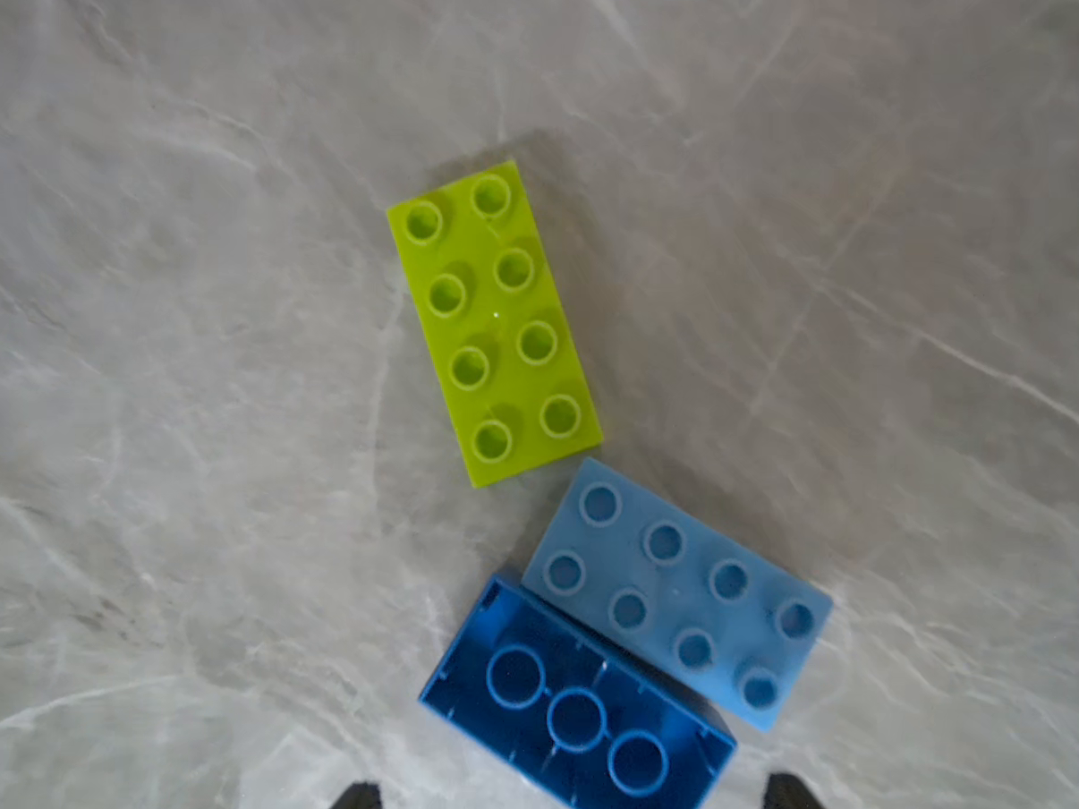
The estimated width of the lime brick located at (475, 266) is 31 millimeters.
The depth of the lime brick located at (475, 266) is 137 millimeters.
